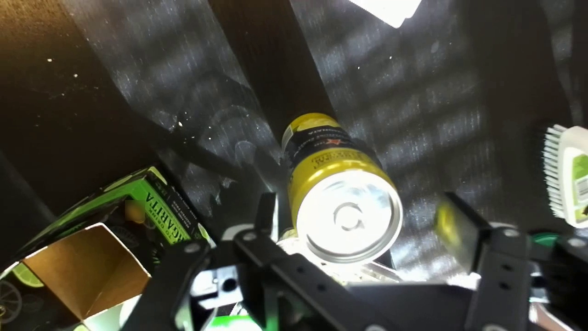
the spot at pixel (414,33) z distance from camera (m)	0.283
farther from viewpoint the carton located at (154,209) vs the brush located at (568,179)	brush
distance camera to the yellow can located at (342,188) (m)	0.168
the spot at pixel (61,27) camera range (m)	0.262
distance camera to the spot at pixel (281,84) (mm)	289
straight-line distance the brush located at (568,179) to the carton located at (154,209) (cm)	36.3
